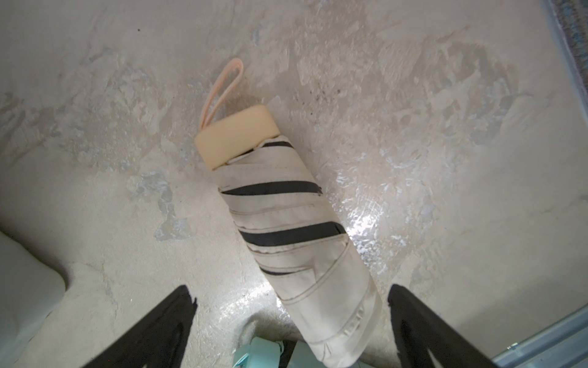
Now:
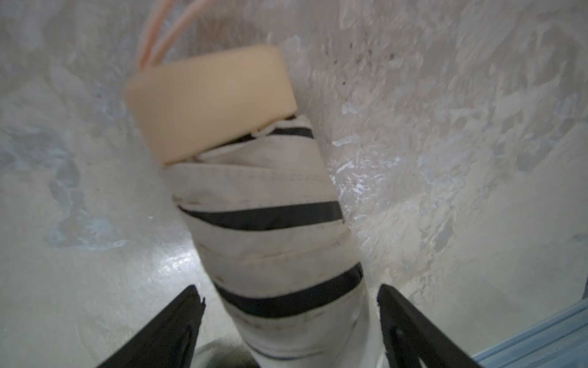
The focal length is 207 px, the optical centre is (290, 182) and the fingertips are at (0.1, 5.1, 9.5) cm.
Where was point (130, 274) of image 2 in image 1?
[198, 257]
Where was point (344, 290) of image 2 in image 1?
[321, 235]
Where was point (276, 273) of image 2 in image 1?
[273, 219]
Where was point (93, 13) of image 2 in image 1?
[179, 111]
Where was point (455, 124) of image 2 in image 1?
[402, 121]
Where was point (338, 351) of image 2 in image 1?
[322, 274]
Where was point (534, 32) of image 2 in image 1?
[439, 50]
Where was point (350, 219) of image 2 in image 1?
[339, 204]
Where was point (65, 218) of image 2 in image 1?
[164, 221]
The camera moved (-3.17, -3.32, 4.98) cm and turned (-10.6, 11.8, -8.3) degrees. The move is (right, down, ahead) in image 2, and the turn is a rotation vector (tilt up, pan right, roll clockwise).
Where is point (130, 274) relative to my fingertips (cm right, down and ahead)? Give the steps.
Same point in image 1: (198, 257)
Lens distortion: small
With the camera's turn undone = (198, 257) rotated by (10.6, -11.8, 8.3) degrees = (138, 204)
Disparity in y = 204 - 274 = -70 px
Pixels from centre = 204 - 182 = 22 px
Depth = (focal length * move down - pixels from centre * move ahead) / disparity = (207 * (-3.32) - 22 * 4.98) / (-70) = (-687.24 - 109.56) / (-70) = -796.8 / (-70) = 11.4 cm
Right of the camera ~ -8.9 cm
Down from the camera ~ 4.7 cm
From the fingertips = (right, down, depth) - fingertips = (-8.9, 4.7, 11.4) - (0.1, 5.1, 9.5) = (-9.0, -0.4, 1.9) cm
Between the fingers? no
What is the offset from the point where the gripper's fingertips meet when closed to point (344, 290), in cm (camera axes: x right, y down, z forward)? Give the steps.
Same point in image 1: (321, 235)
Lens distortion: small
With the camera's turn undone = (321, 235) rotated by (10.6, -11.8, 8.3) degrees = (273, 196)
Disparity in y = 196 - 290 = -94 px
Pixels from centre = 196 - 182 = 14 px
Depth = (focal length * move down - pixels from centre * move ahead) / disparity = (207 * (-3.32) - 14 * 4.98) / (-94) = (-687.24 - 69.72) / (-94) = -756.96 / (-94) = 8.1 cm
Right of the camera ~ 2.1 cm
Down from the camera ~ 3.9 cm
From the fingertips = (right, down, depth) - fingertips = (2.1, 3.9, 8.1) - (0.1, 5.1, 9.5) = (2.0, -1.2, -1.4) cm
Between the fingers? maybe
